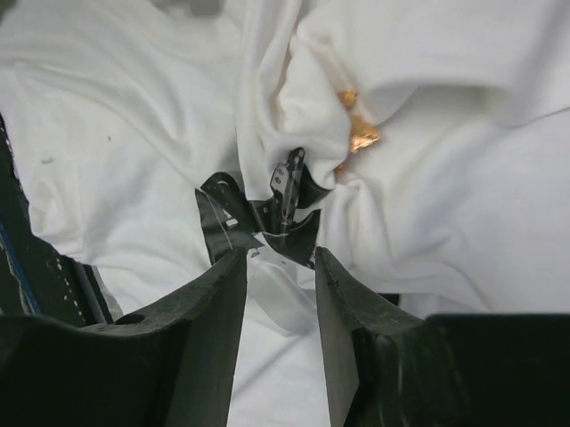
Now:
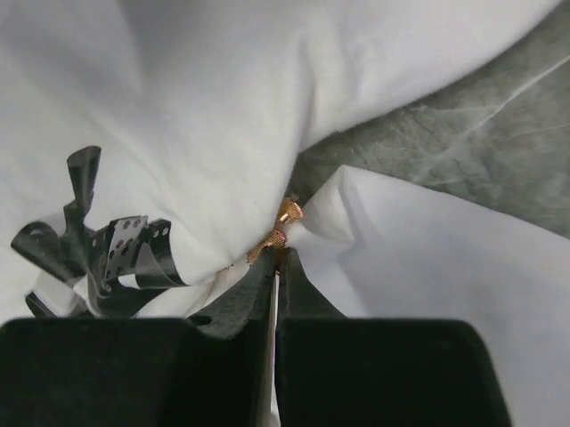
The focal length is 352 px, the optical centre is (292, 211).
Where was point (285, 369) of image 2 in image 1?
on the gripper
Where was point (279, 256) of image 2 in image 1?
on the gripper
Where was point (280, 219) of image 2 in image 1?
moved
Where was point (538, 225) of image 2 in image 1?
out of view
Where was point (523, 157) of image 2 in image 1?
out of view
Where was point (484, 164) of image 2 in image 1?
out of view
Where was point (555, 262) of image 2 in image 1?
out of view
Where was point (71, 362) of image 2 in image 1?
on the gripper
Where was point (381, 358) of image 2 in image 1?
on the gripper
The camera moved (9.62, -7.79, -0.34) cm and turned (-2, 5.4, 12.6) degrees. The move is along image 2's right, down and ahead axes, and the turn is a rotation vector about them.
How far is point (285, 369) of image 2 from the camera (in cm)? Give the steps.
Match in image 1: it moves with the camera, so can't triangulate
Estimated depth ≈ 3.1 cm
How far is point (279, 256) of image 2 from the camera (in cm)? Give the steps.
Match in image 1: it moves with the camera, so can't triangulate
Estimated depth ≈ 13.2 cm
